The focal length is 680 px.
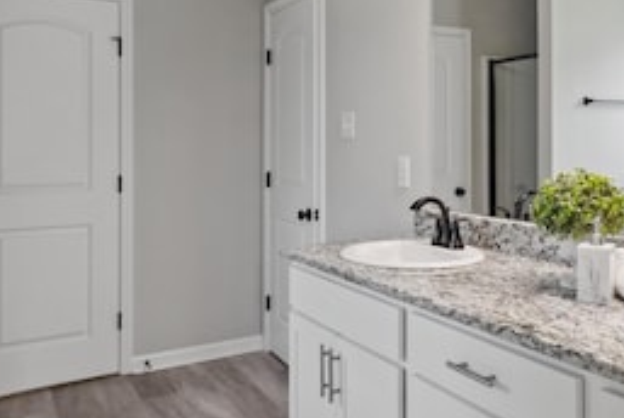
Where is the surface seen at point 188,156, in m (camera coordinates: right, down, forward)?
(-0.66, -0.31, 4.09)

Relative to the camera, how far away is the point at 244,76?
4167 millimetres

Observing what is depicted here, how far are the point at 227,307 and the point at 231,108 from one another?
3.84ft

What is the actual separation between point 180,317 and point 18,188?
3.53 ft

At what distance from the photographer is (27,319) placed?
3.80 m

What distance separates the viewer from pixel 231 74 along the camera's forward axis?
414cm

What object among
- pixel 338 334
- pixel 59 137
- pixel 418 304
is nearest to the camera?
pixel 418 304

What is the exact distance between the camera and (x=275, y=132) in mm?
4026

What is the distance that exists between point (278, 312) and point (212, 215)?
682 millimetres

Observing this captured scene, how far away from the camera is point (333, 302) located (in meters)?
2.05

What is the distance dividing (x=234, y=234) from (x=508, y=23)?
2465 millimetres

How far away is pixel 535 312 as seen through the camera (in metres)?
1.37

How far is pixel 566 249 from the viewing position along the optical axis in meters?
1.92

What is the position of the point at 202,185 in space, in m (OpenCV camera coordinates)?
(-0.58, -0.15, 4.14)

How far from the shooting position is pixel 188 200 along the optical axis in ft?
13.5

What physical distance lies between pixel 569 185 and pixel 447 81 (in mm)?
993

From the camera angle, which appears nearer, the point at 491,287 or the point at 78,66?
the point at 491,287

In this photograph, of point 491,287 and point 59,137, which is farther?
point 59,137

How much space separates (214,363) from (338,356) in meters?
2.21

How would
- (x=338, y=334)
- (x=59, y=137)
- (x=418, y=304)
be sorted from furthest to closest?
(x=59, y=137)
(x=338, y=334)
(x=418, y=304)

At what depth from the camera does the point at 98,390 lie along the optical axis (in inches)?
149

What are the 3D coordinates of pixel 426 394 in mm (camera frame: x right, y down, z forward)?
(277, 430, 1590)
